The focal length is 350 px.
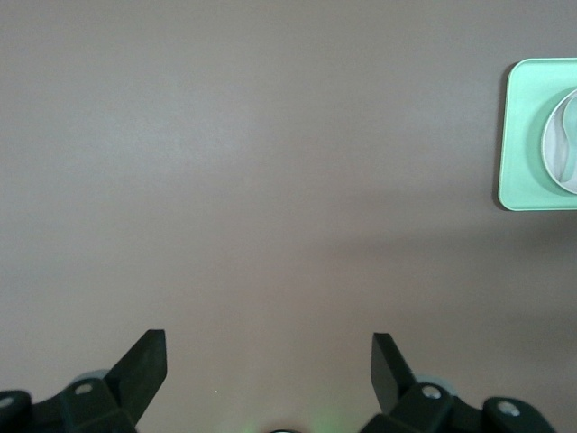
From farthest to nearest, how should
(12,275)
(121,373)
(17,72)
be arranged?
(12,275)
(17,72)
(121,373)

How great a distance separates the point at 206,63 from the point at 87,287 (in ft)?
1.539

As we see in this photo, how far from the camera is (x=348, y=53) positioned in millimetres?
605

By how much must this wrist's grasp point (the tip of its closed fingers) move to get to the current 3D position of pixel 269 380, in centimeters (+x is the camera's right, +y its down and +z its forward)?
(-3.4, 25.5, 52.7)

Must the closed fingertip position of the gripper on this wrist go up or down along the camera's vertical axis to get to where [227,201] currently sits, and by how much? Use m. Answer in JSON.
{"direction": "up", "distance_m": 0.096}

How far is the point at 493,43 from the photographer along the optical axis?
23.86 inches

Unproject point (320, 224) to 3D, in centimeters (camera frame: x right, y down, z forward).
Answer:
(5.4, 0.7, 64.8)

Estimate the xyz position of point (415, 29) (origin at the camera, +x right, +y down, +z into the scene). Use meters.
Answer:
(0.215, -0.331, 0.601)

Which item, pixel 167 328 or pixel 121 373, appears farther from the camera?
pixel 167 328

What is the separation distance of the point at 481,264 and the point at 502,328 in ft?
0.461

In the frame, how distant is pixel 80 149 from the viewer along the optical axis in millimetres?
621

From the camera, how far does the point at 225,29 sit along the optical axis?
59.5 cm

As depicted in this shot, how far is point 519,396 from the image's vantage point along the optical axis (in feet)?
2.309

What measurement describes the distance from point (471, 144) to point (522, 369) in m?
0.462

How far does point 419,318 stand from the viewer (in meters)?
0.677

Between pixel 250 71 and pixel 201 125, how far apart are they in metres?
0.127

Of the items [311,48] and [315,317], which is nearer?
[311,48]

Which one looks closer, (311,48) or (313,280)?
(311,48)

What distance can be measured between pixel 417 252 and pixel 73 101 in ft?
2.229

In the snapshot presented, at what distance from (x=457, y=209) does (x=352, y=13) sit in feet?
1.298

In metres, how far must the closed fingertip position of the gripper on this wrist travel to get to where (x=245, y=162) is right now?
0.499

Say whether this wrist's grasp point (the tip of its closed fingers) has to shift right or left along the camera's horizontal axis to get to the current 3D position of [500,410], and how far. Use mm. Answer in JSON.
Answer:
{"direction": "right", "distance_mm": 67}

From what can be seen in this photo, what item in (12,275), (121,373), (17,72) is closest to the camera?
(121,373)

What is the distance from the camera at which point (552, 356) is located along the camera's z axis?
2.274 feet

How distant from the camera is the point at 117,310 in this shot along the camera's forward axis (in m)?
0.666

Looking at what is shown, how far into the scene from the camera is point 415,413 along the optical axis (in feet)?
0.313

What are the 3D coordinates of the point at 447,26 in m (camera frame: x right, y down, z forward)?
(0.271, -0.336, 0.601)
